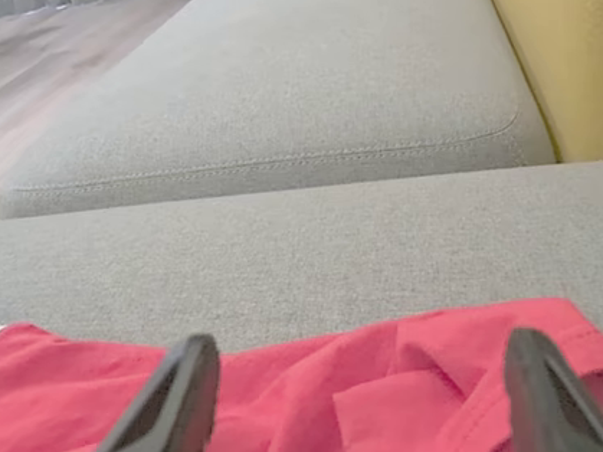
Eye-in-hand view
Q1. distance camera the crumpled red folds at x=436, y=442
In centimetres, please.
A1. 18.6 cm

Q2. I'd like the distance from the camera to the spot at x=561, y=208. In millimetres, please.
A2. 401 mm

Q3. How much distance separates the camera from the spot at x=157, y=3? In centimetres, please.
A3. 357.7 cm

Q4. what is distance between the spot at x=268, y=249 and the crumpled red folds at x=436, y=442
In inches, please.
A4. 9.2 in

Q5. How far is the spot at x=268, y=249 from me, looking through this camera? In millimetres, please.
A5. 409 mm

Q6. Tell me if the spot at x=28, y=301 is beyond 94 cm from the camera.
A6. no

